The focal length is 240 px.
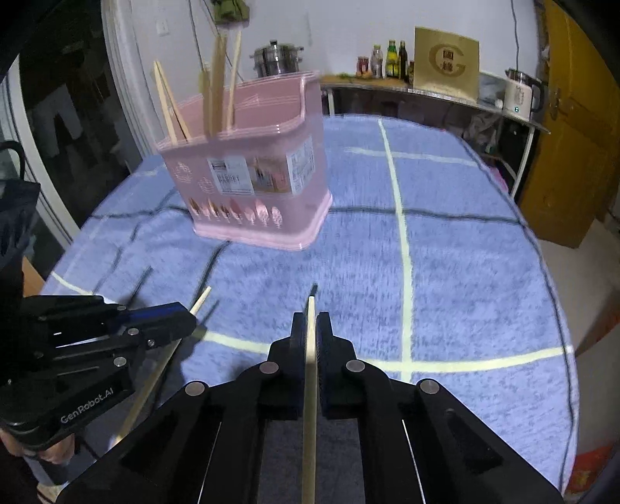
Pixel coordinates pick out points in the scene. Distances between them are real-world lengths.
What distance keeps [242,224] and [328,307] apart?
0.115 meters

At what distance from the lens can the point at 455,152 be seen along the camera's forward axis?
0.324 metres

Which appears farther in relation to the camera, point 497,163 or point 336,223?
point 497,163

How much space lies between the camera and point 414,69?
69.6 cm

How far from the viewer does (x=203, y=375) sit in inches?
5.66

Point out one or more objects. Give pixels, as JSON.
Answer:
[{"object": "kettle", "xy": [519, 95]}]

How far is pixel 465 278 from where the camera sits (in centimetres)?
16.6

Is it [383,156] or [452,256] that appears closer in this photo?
[452,256]

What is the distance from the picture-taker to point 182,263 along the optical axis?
0.218m

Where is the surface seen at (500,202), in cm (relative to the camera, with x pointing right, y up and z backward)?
(24.3, 7.2, -22.2)

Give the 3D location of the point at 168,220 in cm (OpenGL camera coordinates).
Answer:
(-18.5, 5.3, -27.4)

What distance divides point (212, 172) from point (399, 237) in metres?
0.174

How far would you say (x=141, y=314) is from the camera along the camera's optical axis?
4.82 inches

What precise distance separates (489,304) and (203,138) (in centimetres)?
25.7

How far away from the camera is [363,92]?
1.076 m

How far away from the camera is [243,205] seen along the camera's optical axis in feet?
0.659

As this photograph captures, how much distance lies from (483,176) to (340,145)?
0.236 metres

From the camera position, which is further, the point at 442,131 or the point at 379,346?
the point at 442,131
